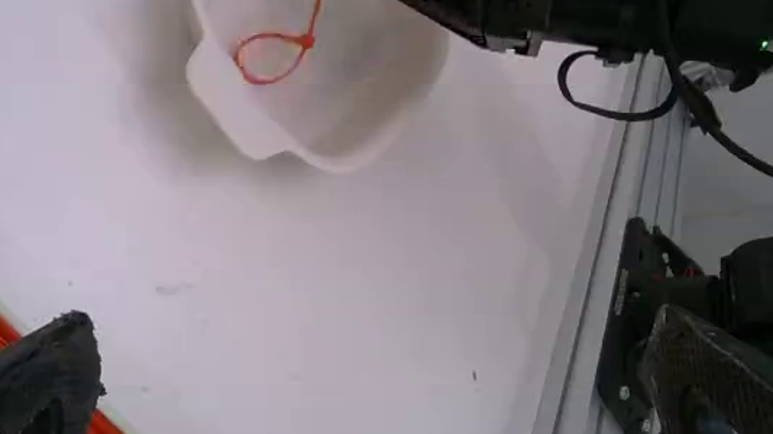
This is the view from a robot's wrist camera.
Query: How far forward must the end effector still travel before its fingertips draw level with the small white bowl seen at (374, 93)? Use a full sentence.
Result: The forward offset of the small white bowl seen at (374, 93) from the gripper's fingertips along the gripper's axis is 279 millimeters.
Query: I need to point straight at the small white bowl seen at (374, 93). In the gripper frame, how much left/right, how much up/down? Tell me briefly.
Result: It's 1 millimeter to the right and 67 millimeters down.
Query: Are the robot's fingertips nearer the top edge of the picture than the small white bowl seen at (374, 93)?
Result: No.
